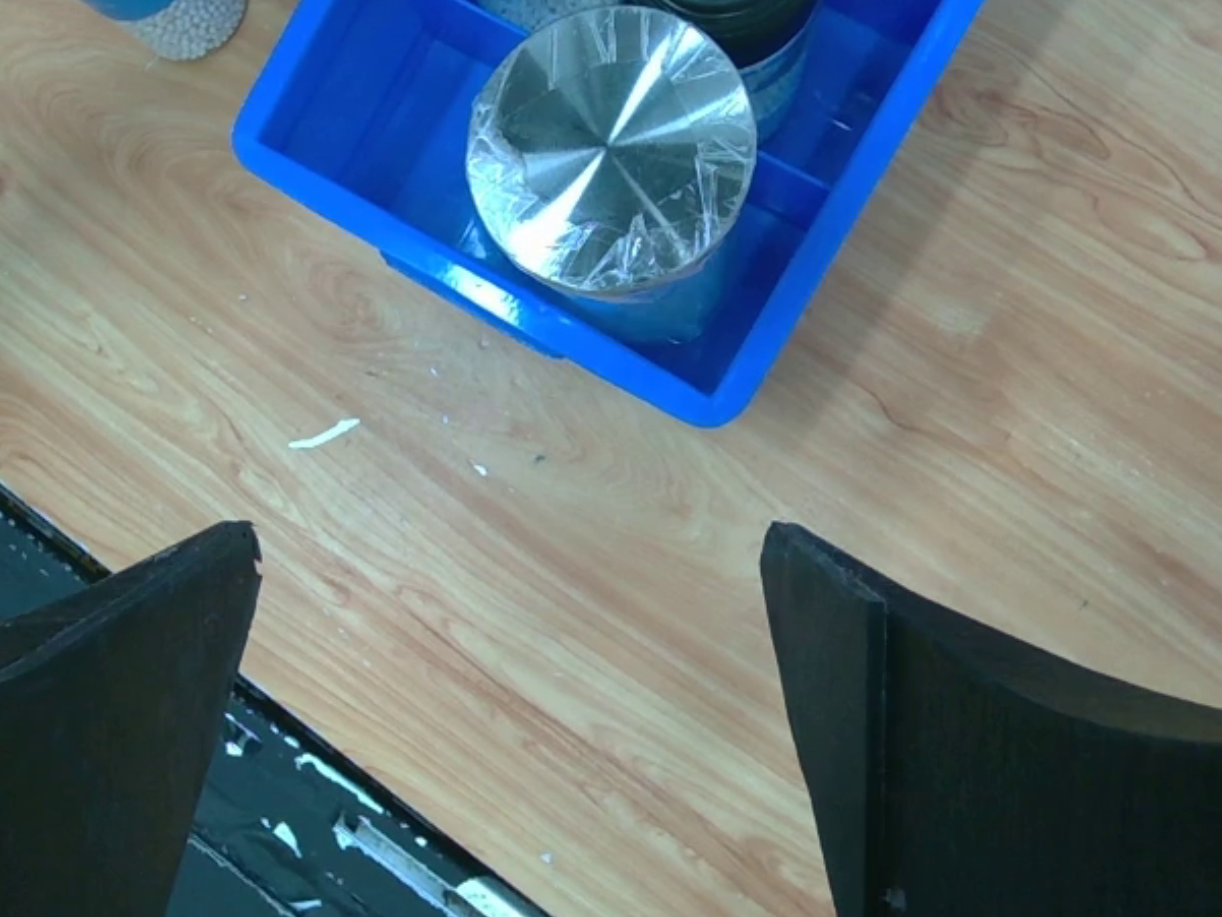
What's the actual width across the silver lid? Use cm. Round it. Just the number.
7
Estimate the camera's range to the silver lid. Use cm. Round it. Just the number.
20
